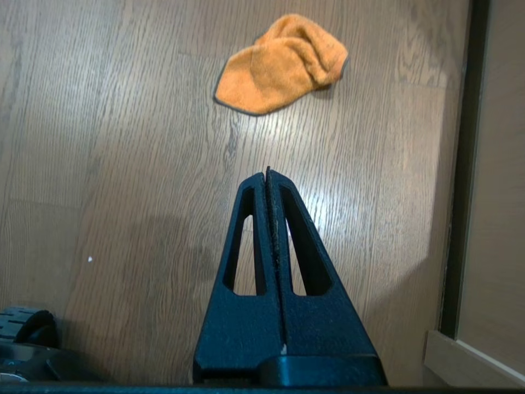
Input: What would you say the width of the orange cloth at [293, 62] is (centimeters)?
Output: 11.8 centimeters
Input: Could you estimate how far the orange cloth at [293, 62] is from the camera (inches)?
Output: 23.2 inches
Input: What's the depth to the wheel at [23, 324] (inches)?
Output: 19.3 inches
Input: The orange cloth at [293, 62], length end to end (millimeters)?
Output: 199 millimeters
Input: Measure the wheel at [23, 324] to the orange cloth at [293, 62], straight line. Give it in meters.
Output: 0.577 meters
